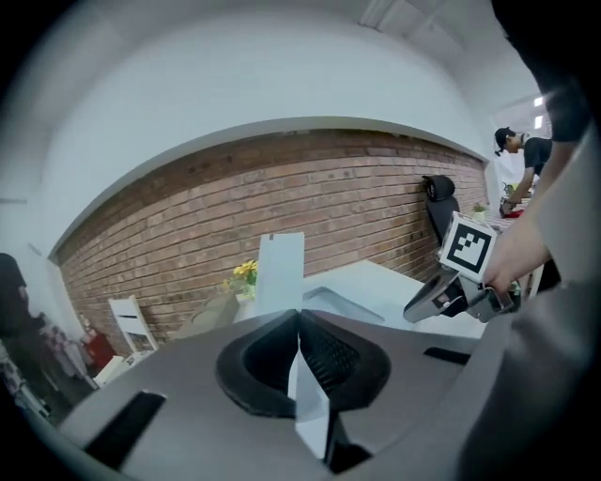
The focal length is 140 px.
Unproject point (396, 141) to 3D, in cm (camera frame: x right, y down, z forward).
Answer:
(61.6, -62.0, 66.7)

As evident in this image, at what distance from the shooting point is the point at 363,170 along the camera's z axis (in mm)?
651

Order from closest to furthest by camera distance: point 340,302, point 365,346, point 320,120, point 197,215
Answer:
1. point 365,346
2. point 340,302
3. point 320,120
4. point 197,215

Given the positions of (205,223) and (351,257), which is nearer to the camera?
(205,223)

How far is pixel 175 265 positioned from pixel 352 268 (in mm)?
861

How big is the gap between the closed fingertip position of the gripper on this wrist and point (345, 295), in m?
0.40

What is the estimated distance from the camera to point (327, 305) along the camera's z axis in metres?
0.41

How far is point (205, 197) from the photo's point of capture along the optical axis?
21.82 inches

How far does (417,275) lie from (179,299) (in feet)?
4.75

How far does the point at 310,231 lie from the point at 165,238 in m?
0.70

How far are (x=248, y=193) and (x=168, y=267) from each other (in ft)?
1.80

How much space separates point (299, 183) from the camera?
61.1cm

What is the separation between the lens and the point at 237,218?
587mm

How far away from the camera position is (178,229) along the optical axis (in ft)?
1.80

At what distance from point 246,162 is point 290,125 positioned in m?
0.25

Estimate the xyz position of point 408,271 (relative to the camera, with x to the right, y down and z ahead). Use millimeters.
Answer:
(708, 196, 765)

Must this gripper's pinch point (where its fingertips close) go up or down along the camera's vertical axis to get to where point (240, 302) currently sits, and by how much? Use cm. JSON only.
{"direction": "down", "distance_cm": 19.1}

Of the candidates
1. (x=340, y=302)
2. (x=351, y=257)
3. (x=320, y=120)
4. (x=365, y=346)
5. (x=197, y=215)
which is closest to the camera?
(x=365, y=346)

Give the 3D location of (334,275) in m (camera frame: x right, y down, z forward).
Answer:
(0.166, 0.158, 0.613)

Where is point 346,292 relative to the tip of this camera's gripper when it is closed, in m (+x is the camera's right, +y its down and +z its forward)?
(0.161, 0.129, 0.355)

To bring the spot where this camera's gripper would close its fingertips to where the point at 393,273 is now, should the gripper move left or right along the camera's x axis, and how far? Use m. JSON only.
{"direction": "right", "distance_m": 0.365}

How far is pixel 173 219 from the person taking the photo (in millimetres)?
537

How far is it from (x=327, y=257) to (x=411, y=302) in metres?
0.47

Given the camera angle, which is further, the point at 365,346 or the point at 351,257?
the point at 351,257

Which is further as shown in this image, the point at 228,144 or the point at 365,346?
the point at 228,144

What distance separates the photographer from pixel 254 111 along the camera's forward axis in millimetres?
414

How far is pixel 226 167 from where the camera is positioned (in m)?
0.55
